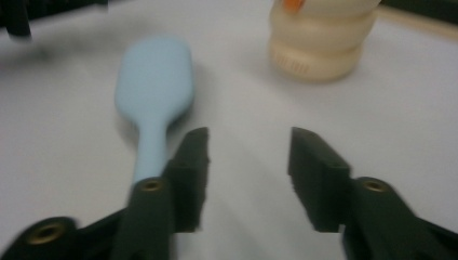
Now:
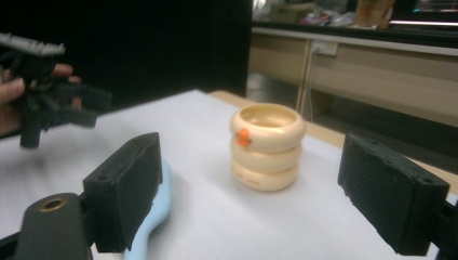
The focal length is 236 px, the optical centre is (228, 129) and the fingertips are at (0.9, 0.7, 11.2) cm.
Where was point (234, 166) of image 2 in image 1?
[275, 48]
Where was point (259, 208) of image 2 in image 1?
[305, 102]
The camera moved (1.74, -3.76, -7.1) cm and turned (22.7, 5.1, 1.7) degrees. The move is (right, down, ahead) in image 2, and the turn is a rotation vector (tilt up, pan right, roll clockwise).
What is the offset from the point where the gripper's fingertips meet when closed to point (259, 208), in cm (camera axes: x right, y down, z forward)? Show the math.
Same point in image 1: (305, 102)
Lens distortion: small
Without the rotation = (305, 102) rotated by (-22.7, -5.1, -1.7) degrees = (285, 195)
Disparity in x = 285 - 259 = 26 px
Pixels from centre = 285 - 228 = 57 px
Depth = (focal length * move right - pixels from centre * move ahead) / disparity = (236 * 1.74 - 57 * (-7.1)) / 26 = (410.64 - (-404.7)) / 26 = 815.34 / 26 = 31.4 cm
Right of the camera = (x - centre x) * depth / focal length = (259 - 228) * 31.4 / 236 = 4.1 cm
Down from the camera = (y - centre y) * depth / focal length = (208 - 129) * 31.4 / 236 = 10.5 cm
Offset = (right, down, depth) - fingertips = (4.1, 10.5, 31.4) - (0.9, 0.7, 11.2) = (3.2, 9.8, 20.2) cm
Between the fingers? no
